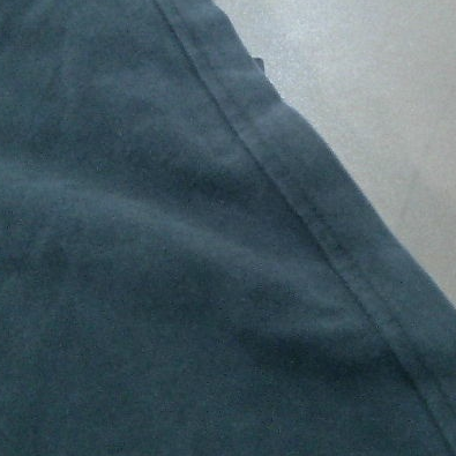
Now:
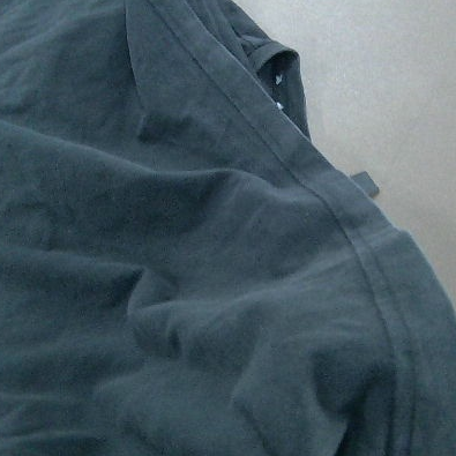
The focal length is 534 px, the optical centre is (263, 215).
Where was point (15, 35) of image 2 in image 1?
out of view
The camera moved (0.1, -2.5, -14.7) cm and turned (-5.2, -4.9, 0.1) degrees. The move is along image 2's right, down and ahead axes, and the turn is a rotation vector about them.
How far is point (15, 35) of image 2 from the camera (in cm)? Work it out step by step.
Same point in image 1: out of view, so can't triangulate
Estimated depth ≈ 40.8 cm
